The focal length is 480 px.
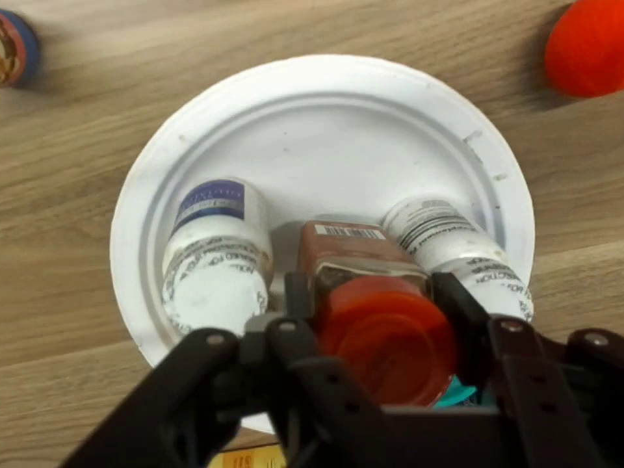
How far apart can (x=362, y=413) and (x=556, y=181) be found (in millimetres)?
221

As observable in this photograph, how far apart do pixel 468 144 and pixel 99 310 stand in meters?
0.218

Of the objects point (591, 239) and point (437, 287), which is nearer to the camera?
point (437, 287)

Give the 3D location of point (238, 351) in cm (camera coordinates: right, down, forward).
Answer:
(-1.9, 3.0, 11.9)

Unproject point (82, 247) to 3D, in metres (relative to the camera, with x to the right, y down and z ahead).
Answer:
(-0.125, 0.007, 0.251)

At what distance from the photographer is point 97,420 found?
29.9cm

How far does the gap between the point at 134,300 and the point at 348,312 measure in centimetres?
15.3

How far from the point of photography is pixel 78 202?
241 mm

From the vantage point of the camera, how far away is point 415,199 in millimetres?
258

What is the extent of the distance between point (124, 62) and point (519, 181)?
19.8 centimetres

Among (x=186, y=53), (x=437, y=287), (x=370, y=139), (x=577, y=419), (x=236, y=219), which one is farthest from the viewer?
(x=370, y=139)

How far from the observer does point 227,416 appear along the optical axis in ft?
0.379

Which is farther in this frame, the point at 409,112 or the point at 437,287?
the point at 409,112

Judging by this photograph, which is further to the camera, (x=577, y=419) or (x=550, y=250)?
(x=550, y=250)

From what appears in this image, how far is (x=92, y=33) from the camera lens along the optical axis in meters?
0.212

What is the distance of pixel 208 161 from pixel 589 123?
19.3 cm

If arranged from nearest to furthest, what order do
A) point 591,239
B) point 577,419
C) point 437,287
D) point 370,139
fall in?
point 577,419 < point 437,287 < point 370,139 < point 591,239

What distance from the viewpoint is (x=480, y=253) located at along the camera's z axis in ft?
0.689

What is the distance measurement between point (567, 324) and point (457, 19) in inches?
7.60

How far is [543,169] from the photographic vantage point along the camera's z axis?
259 mm

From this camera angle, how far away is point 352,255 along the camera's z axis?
177 millimetres

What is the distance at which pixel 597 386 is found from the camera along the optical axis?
0.117 m

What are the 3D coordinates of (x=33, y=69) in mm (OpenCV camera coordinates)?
(-127, -75, 211)
